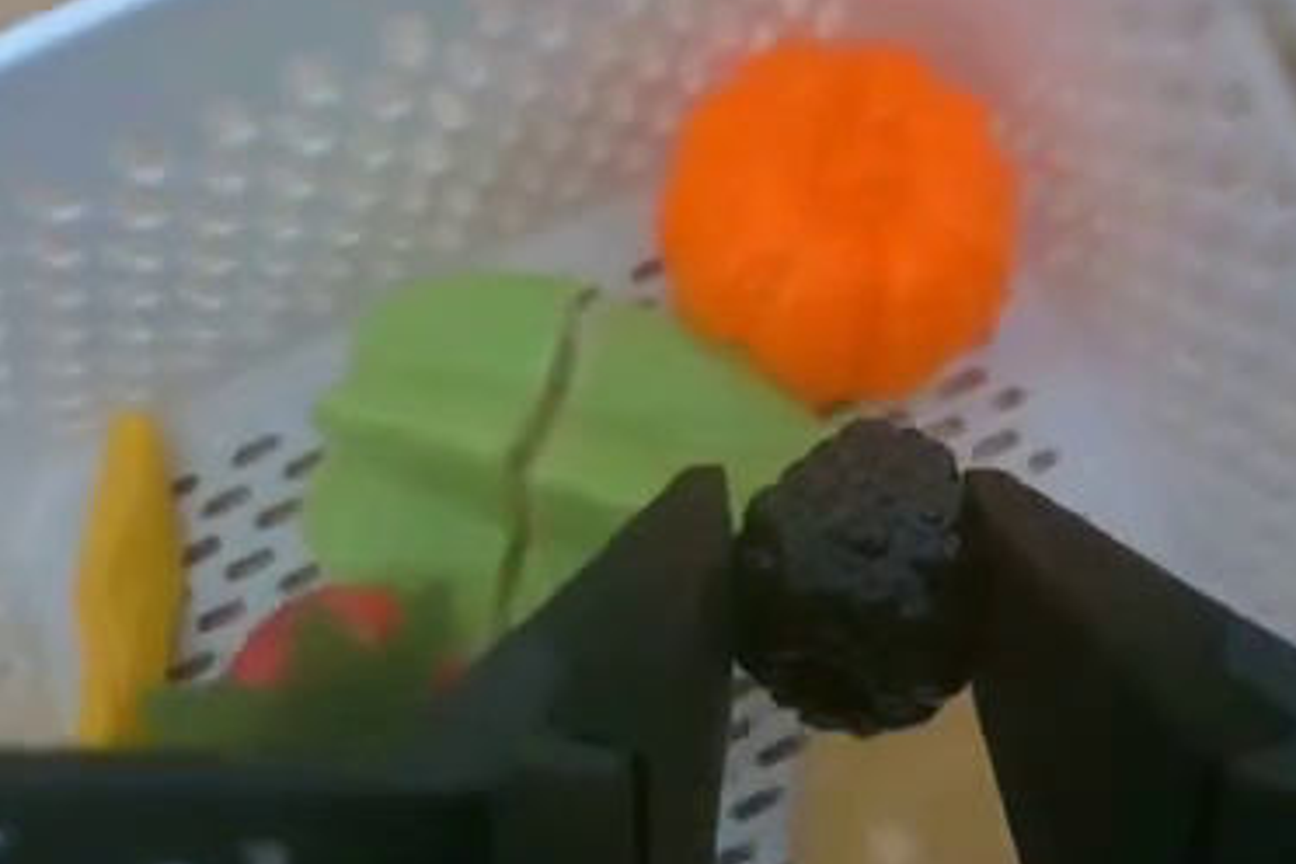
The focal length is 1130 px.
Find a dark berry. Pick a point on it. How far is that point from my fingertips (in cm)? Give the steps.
Where the fingertips would meet: pixel (827, 541), depth ≈ 10.9 cm
Dark berry: pixel (855, 583), depth ≈ 9.4 cm
Forward = object depth - fingertip depth = 9.4 - 10.9 = -1.5 cm
Right of the fingertips ≈ 0.1 cm
Down from the fingertips ≈ 0.1 cm
Distance = √(forward² + right² + down²) = √((-1.5)² + 0.1² + 0.1²) = 1.5 cm
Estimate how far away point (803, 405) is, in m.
0.156
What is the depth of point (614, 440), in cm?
14.4
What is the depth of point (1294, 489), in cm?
14.9
